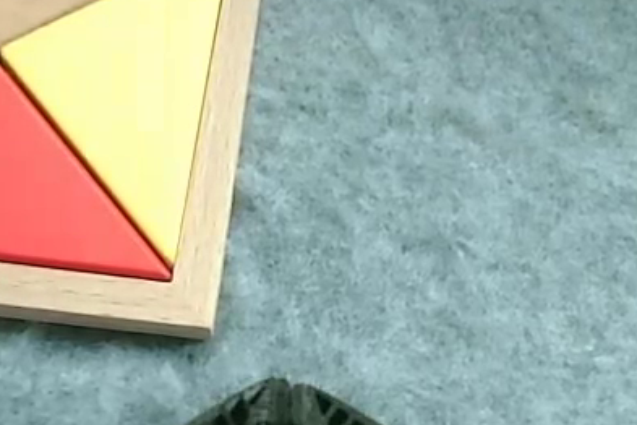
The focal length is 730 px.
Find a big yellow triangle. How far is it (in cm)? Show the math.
Position in the image: (115, 70)
Opposite edges: (10, 69), (202, 102)
Span in pixels = sqrt((202 - 10)**2 + (102 - 69)**2) = 195 px
Real span ~ 4.5 cm
Depth = focal length * real span / span in pixels = 730 * 4.5 / 195 = 16.8 cm
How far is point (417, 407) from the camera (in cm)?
16.7
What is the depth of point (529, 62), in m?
0.213
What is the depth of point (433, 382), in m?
0.170
